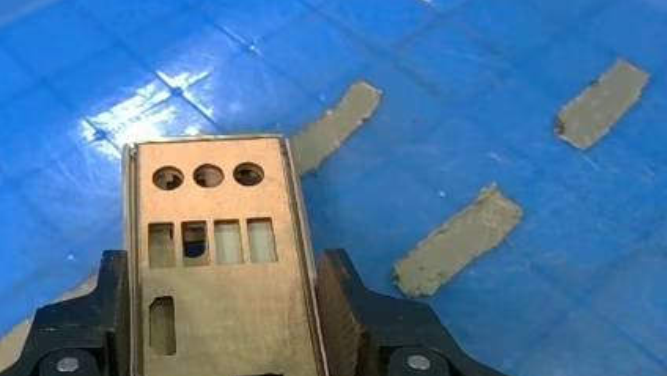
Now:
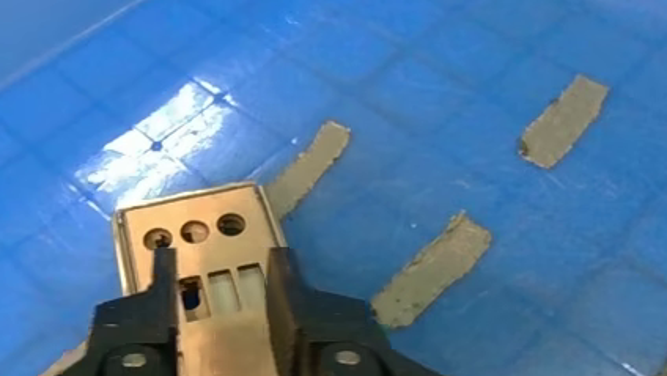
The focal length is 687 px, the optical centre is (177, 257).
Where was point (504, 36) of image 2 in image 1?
[544, 14]
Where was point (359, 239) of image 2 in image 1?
[384, 203]
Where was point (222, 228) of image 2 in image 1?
[238, 177]
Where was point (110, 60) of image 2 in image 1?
[134, 0]
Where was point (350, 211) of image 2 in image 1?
[375, 174]
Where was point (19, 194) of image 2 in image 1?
[29, 126]
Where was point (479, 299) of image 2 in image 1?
[505, 274]
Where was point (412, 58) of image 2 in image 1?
[449, 27]
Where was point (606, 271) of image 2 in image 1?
[638, 257]
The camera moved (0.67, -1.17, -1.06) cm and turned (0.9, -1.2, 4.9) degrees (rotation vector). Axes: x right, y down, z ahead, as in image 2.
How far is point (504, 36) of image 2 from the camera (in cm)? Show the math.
Match in image 1: (544, 14)
Lens distortion: small
Corrected for the turn = (544, 14) rotated by (-0.9, 1.2, -4.9) degrees = (539, -8)
Disparity in y = -8 - 36 = -44 px
Pixels from centre = -8 - 257 = -265 px
Depth = (focal length * move down - pixels from centre * move ahead) / disparity = (687 * (-1.17) - (-265) * (-1.06)) / (-44) = (-803.79 - 280.9) / (-44) = -1084.69 / (-44) = 24.7 cm
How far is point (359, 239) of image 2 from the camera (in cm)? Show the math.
Match in image 1: (384, 203)
Lens distortion: small
Corrected for the turn = (384, 203) rotated by (-0.9, 1.2, -4.9) degrees = (395, 195)
Disparity in y = 195 - 239 = -44 px
Pixels from centre = 195 - 257 = -62 px
Depth = (focal length * move down - pixels from centre * move ahead) / disparity = (687 * (-1.17) - (-62) * (-1.06)) / (-44) = (-803.79 - 65.72) / (-44) = -869.51 / (-44) = 19.8 cm
